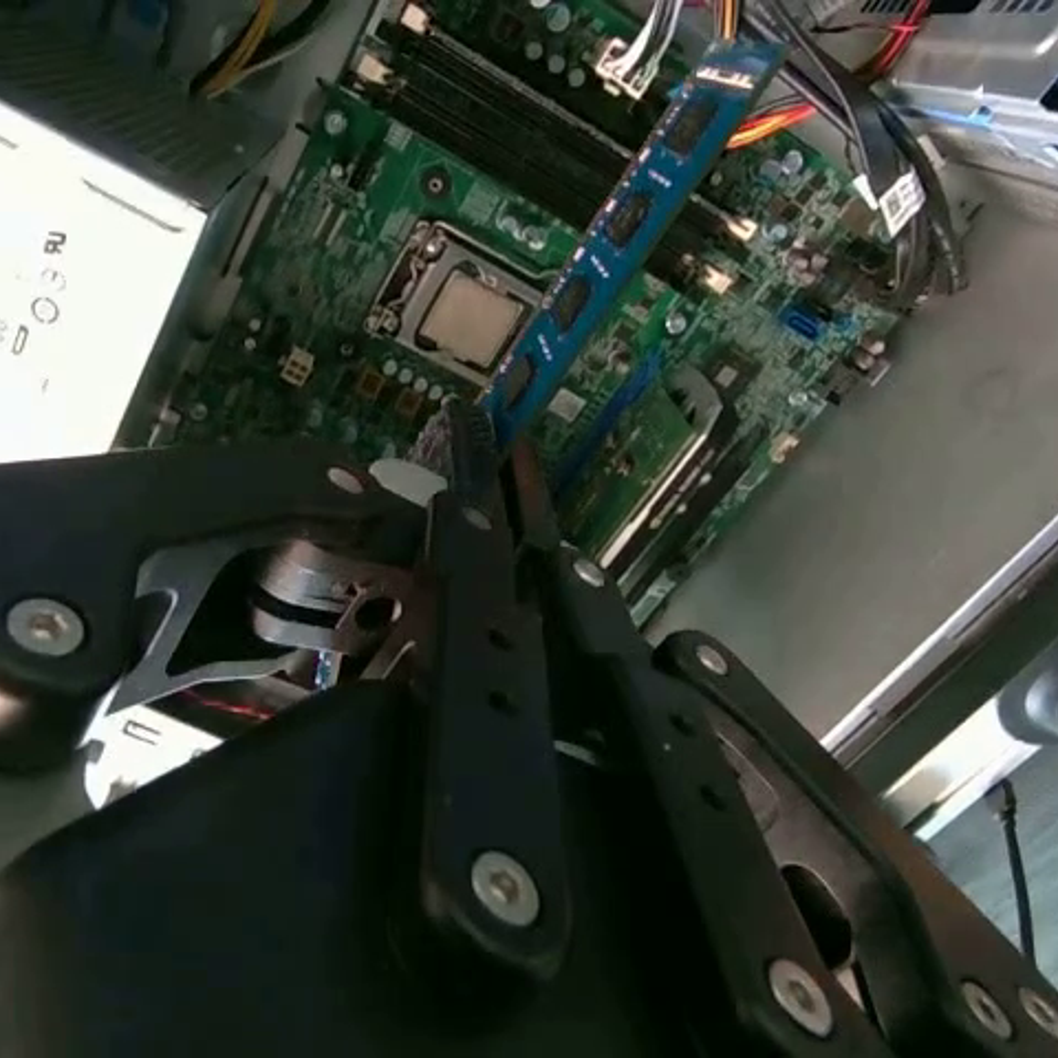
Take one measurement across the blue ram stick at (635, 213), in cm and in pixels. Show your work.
True span ≈ 7.8 cm
Edge pixels: (494, 419), (751, 45)
Span in pixels = √((751 − 494)² + (419 − 45)²) = 454 px
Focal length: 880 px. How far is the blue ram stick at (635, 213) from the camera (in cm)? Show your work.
Depth = focal length × true span ÷ span in pixels = 880 × 7.8 ÷ 454 = 15.1 cm
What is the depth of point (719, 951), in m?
0.068
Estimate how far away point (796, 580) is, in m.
0.355
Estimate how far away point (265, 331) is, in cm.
36.2
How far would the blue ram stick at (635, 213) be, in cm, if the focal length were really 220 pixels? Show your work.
Depth = focal length × true span ÷ span in pixels = 220 × 7.8 ÷ 454 = 3.8 cm
